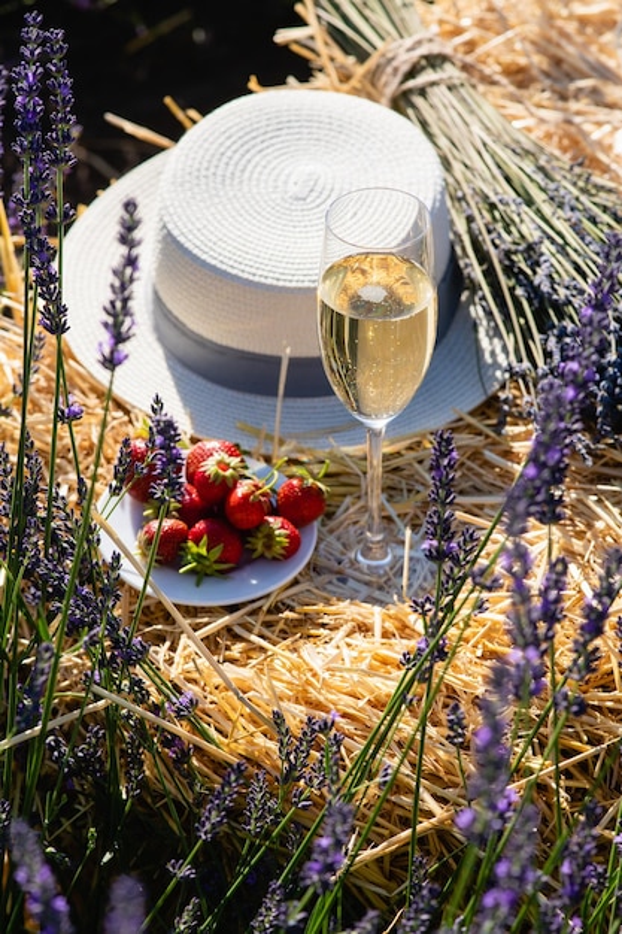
### Which is further off, the hat brim or the champagne flute?
A. the hat brim
B. the champagne flute
A

### What's the depth of the straw hat in this frame?
A. 85.6in
B. 20.9in
C. 42.3in
C

### The strawberry seen at (212, 548) from the hat brim seen at (224, 405), distance?
A. 6.0in
B. 2.9in
C. 1.4in
D. 12.5in
A

### Find the distance between the hat crown and the camera.
A. 22.7in
B. 43.6in
B

### What depth would a depth sensor at the camera report for the white plate?
A. 27.3in
B. 38.7in
C. 19.3in
D. 54.9in
B

### In this picture, how far from the camera is point (410, 581)?
A. 39.8in
B. 64.3in
C. 24.6in
D. 103.9in
A

### is point (334, 658) more distant from the lens than point (436, 103)
A. No
B. Yes
A

